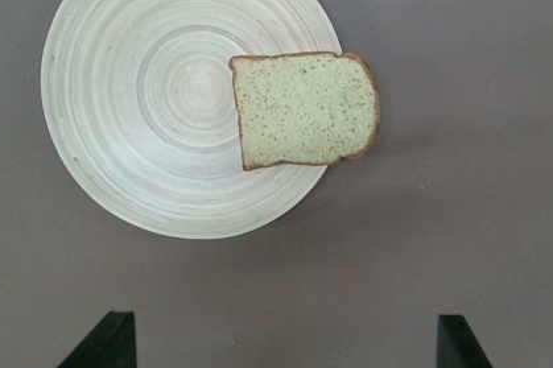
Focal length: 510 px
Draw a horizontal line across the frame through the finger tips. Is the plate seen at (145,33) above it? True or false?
True.
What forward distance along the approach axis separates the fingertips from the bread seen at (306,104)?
33.6 centimeters in the pointing direction.
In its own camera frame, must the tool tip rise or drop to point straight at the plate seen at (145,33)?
It's up.
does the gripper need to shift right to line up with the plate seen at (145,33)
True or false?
False
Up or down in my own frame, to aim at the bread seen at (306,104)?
Direction: up.
